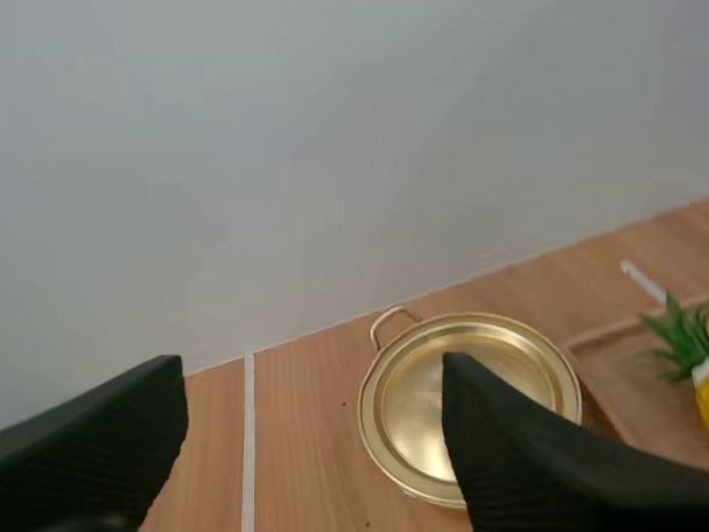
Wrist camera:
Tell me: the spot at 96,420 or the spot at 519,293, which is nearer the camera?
spot at 96,420
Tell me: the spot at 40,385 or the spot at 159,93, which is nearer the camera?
spot at 159,93
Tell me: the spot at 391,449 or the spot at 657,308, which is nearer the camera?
spot at 391,449
